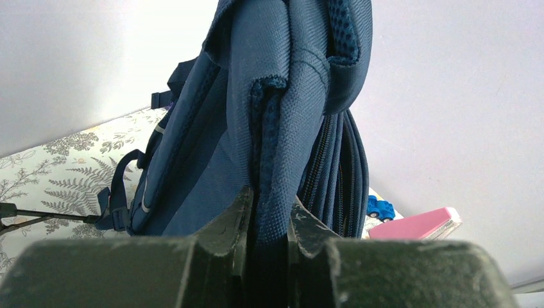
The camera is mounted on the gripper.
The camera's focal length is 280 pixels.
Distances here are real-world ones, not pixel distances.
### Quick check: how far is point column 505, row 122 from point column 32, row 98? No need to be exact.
approximately 37 inches

